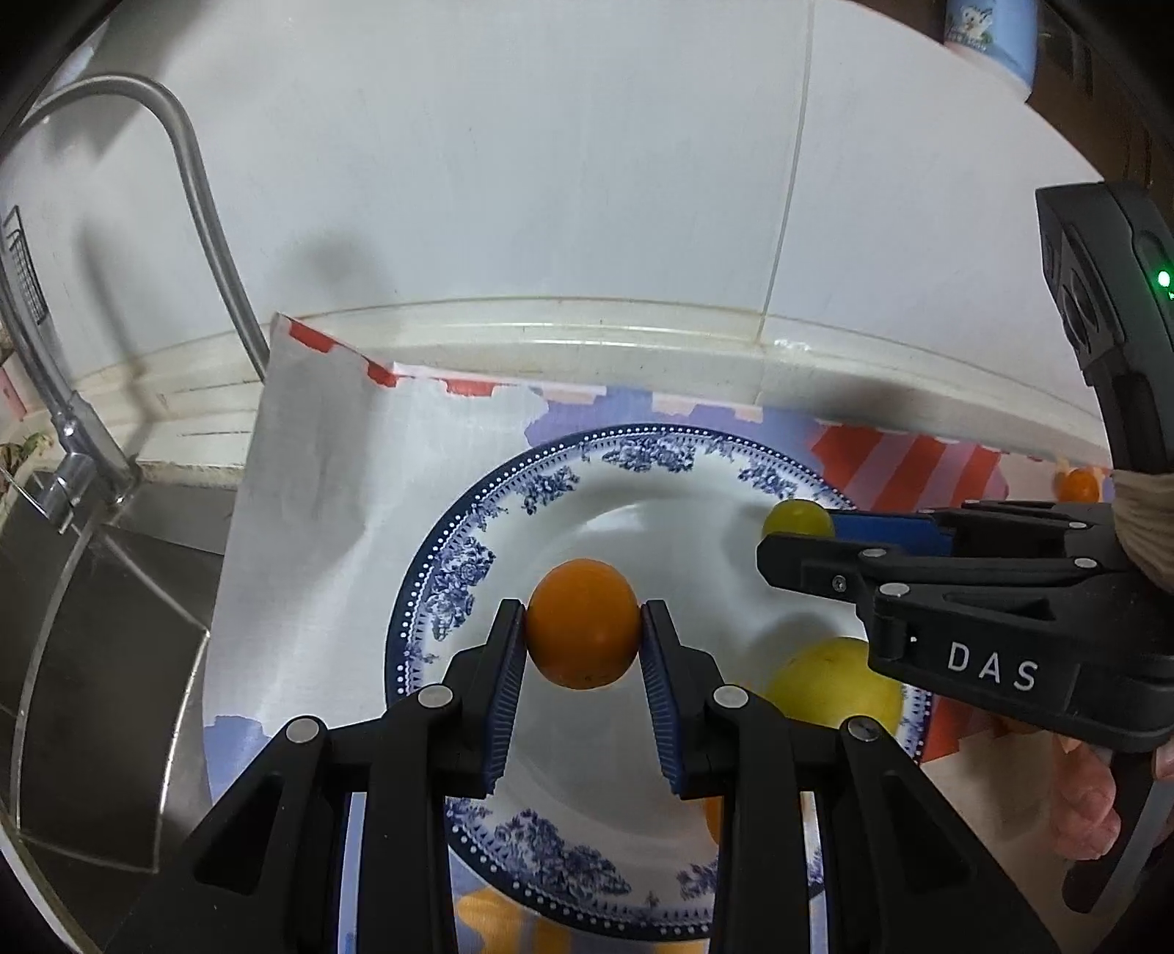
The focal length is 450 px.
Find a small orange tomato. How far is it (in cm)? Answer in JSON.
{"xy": [585, 610], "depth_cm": 11.0}
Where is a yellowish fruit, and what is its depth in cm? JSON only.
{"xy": [829, 684], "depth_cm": 11.0}
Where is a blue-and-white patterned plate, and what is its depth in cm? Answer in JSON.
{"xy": [580, 833], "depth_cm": 11.6}
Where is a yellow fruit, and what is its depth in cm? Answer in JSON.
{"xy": [805, 518], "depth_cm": 15.1}
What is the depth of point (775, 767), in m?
0.057
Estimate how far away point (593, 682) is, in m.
0.112
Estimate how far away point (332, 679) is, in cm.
16.0
